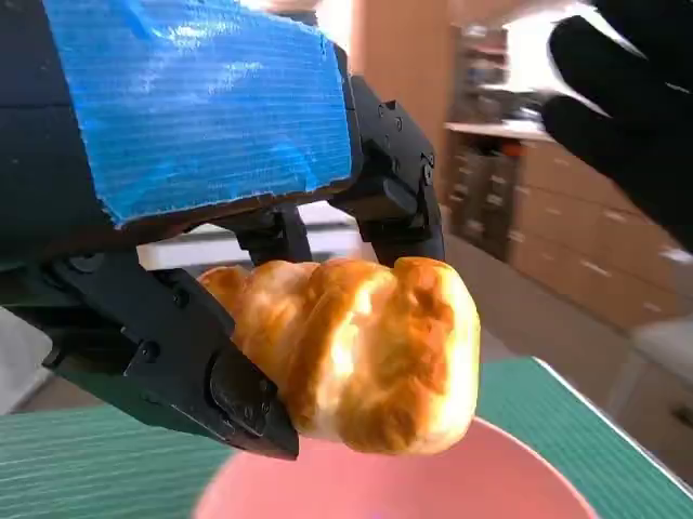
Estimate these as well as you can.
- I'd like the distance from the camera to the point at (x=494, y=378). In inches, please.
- 18.5 in.
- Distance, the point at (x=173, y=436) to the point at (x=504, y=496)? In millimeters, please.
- 286 mm.
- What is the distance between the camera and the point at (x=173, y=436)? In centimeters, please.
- 38.7 cm.
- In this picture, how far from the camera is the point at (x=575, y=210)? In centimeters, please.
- 212.2 cm.
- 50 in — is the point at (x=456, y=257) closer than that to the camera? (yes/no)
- No.
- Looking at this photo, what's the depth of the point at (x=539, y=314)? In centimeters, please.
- 210.6 cm.
